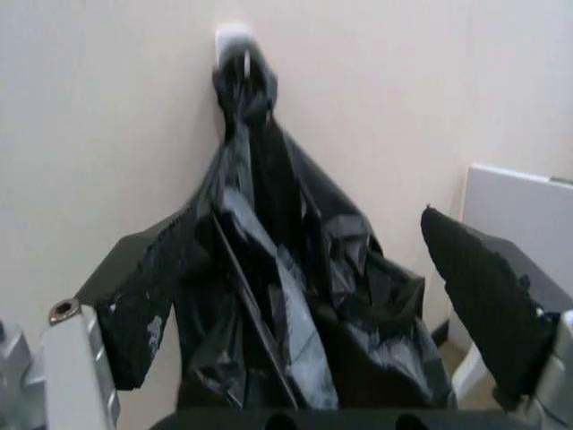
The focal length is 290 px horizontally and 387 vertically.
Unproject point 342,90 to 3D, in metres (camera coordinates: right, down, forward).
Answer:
(0.095, -0.163, 0.500)

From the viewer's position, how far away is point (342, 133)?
51.8 centimetres

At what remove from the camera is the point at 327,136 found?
0.501 m

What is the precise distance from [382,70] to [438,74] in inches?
6.89

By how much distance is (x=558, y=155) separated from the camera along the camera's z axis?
1.076 meters

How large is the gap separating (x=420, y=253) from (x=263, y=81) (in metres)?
0.538

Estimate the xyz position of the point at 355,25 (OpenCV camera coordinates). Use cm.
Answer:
(11.5, -24.1, 48.9)

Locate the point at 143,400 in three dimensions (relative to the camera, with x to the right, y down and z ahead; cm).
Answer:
(-20.6, 19.8, 41.3)

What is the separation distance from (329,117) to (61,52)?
36.4cm

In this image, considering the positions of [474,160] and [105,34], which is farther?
[474,160]

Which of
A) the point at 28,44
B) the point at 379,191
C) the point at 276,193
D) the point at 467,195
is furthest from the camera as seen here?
the point at 467,195

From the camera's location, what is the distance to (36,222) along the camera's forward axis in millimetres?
311

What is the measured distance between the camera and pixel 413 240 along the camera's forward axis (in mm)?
693

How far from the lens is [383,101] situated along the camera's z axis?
0.556 m

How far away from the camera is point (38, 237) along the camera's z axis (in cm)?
31.4

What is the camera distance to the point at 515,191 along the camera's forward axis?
670mm

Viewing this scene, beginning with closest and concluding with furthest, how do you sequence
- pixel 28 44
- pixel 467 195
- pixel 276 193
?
pixel 28 44 → pixel 276 193 → pixel 467 195

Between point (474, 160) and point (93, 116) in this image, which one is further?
point (474, 160)

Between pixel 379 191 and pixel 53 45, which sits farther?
pixel 379 191

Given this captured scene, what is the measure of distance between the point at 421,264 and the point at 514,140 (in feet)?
1.479

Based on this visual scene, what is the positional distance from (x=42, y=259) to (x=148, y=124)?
0.162m

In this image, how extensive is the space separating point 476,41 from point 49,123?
0.821 metres

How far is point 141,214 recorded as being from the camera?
0.365 metres
